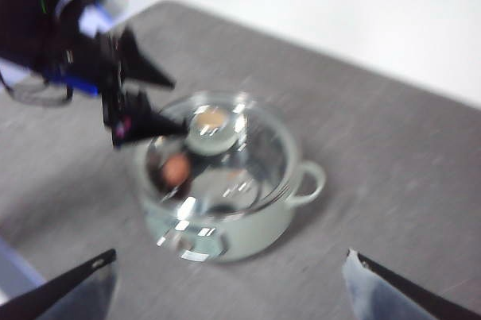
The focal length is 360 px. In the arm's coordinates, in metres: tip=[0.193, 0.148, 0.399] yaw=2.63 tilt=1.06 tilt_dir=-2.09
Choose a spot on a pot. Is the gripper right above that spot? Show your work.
Pot: pixel (242, 226)
Going straight down, the gripper lands: below the image
Offset right in the image ≈ 0.019 m
Offset up in the image ≈ 0.187 m
Image right, in the arm's axes = (cos(yaw), sin(yaw)) = (cos(2.63), sin(2.63)) = (-0.872, 0.490)
Image up, in the arm's axes = (-sin(yaw), cos(yaw)) = (-0.490, -0.872)
Move = offset right × image right + offset up × image up = 0.019 × (-0.872, 0.490) + 0.187 × (-0.490, -0.872) = (-0.108, -0.154) m
Target = tip + move = (0.193, 0.148) + (-0.108, -0.154) = (0.085, -0.006) m
Length of the move = √((-0.108)² + (-0.154)²) = 0.188 m
Lined up (within 0.02 m)? 0.188 ≥ 0.02, so no
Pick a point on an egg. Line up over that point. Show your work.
Egg: pixel (176, 168)
Going straight down, the gripper lands: below the image
Offset right in the image ≈ -0.078 m
Offset up in the image ≈ 0.305 m
Image right, in the arm's axes = (cos(yaw), sin(yaw)) = (cos(2.63), sin(2.63)) = (-0.872, 0.490)
Image up, in the arm's axes = (-sin(yaw), cos(yaw)) = (-0.490, -0.872)
Move = offset right × image right + offset up × image up = -0.078 × (-0.872, 0.490) + 0.305 × (-0.490, -0.872) = (-0.081, -0.304) m
Target = tip + move = (0.193, 0.148) + (-0.081, -0.304) = (0.112, -0.156) m
Length of the move = √((-0.081)² + (-0.304)²) = 0.315 m
Lined up before moving (within 0.02 m)? 0.315 ≥ 0.02, so no
